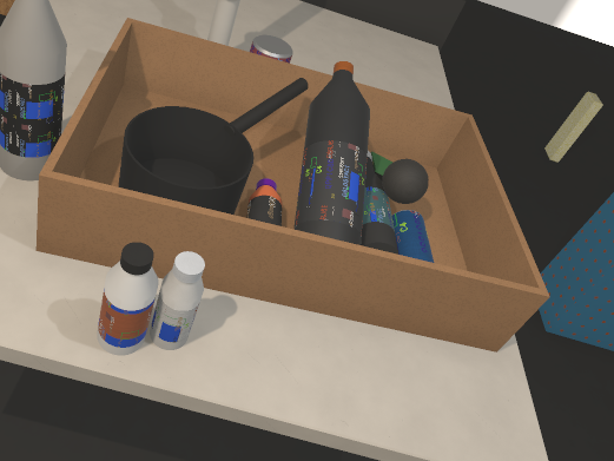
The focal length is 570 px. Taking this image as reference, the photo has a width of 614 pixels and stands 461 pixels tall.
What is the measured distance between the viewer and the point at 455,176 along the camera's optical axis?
990 mm

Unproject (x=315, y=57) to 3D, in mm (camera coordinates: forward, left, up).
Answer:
(1242, -18, 382)

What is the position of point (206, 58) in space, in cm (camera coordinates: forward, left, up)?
(90.4, 16.3, 28.0)

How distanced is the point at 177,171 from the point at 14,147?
223mm

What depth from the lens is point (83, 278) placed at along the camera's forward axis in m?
0.651

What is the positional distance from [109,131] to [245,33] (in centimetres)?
49.9

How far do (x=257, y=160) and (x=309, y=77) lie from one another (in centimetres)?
16.6

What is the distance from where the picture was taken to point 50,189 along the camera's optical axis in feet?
1.934

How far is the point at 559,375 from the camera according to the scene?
203.6cm

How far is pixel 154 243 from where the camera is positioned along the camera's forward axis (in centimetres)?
64.7

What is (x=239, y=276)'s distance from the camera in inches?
27.03

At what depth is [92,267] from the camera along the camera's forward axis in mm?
666

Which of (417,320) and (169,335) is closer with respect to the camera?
(169,335)

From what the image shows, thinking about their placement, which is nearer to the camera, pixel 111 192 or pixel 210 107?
pixel 111 192

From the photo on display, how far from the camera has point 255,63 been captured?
912 millimetres

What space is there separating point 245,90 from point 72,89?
11.12 inches
